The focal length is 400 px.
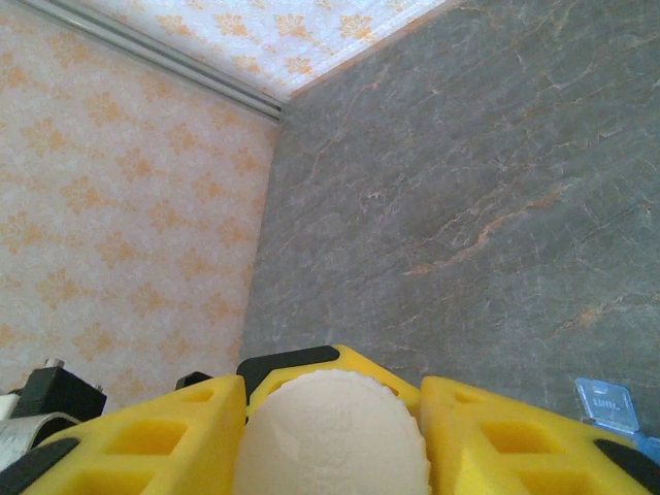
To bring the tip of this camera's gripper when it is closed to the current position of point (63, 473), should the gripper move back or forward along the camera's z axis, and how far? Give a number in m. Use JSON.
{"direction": "back", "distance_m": 0.038}

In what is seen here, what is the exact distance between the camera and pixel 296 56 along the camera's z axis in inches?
25.49

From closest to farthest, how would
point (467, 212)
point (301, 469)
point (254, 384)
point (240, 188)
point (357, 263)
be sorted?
point (301, 469) < point (254, 384) < point (467, 212) < point (357, 263) < point (240, 188)

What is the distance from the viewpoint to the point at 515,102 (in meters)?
0.380

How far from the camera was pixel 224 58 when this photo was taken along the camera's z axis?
0.684m

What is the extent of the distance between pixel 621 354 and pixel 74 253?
2.218 feet

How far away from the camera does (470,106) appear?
42.1cm

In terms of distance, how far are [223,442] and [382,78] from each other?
546 millimetres

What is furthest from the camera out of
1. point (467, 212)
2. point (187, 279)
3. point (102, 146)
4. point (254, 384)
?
point (187, 279)

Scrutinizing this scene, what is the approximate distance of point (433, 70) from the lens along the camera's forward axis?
47.3cm

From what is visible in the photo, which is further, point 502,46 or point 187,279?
point 187,279

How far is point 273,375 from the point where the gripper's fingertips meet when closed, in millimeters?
55

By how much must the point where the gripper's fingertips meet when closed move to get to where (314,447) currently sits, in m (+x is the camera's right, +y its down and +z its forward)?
(-0.004, 0.006, -0.012)

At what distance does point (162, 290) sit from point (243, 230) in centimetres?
18.4

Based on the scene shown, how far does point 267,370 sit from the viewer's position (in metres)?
0.145

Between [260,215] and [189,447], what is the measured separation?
2.463 feet

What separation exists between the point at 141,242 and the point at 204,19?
36.1cm

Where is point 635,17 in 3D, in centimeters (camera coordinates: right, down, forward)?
(23.6, -17.7, 31.3)

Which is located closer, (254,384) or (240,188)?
(254,384)

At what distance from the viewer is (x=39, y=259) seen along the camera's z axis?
575mm

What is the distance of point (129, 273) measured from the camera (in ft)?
2.125

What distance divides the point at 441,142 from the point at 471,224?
0.348 feet

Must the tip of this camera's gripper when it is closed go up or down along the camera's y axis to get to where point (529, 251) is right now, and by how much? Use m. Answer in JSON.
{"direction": "up", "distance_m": 0.029}

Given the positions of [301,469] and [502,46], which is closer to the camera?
[301,469]

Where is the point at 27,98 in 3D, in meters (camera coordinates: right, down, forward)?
(-0.440, -0.209, 0.573)

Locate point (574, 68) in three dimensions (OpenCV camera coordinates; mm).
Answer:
(206, -150, 342)

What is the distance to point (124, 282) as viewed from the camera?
0.643 metres
